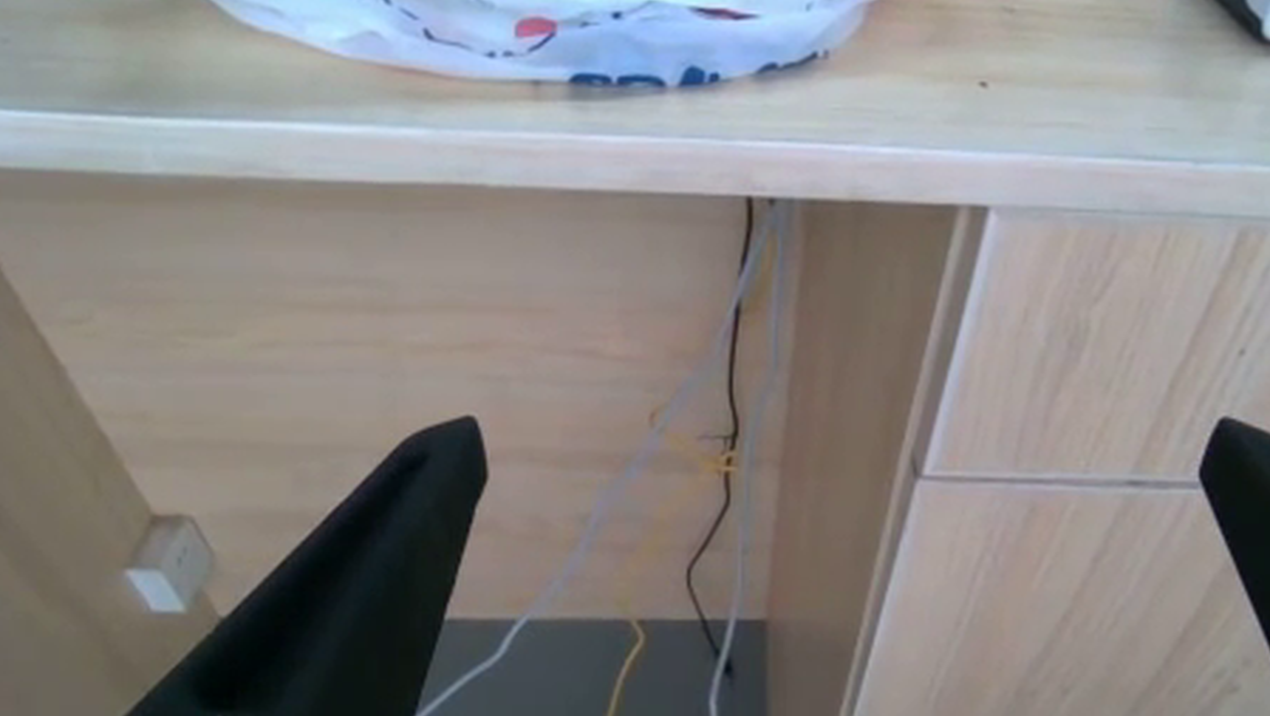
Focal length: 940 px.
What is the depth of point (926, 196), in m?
0.305
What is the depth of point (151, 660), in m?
1.089
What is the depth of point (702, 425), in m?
0.989
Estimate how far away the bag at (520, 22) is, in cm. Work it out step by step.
Actual size ~ 20.6 cm
Edge pixels: (244, 22), (861, 22)
Size in pixels = 861 - 244 = 617 px
Depth = focal length * actual size / size in pixels = 940 * 20.6 / 617 = 31.4 cm
